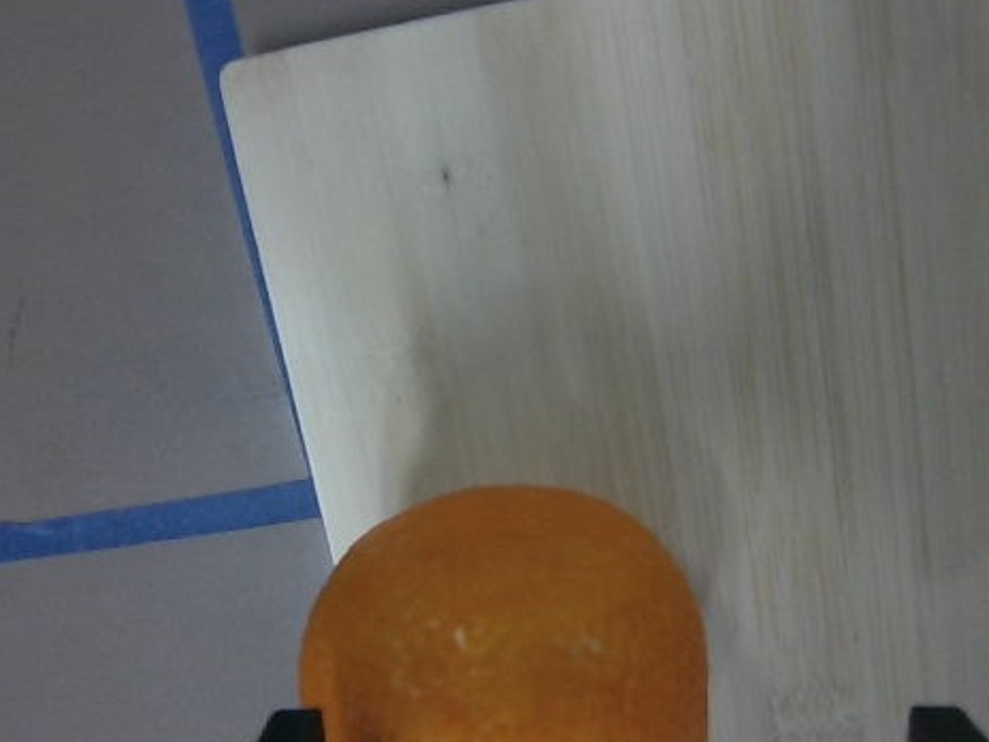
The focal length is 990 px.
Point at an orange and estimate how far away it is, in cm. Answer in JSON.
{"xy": [506, 655], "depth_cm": 15.1}
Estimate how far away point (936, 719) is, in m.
0.139
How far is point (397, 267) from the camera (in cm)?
20.8
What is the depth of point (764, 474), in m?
0.205
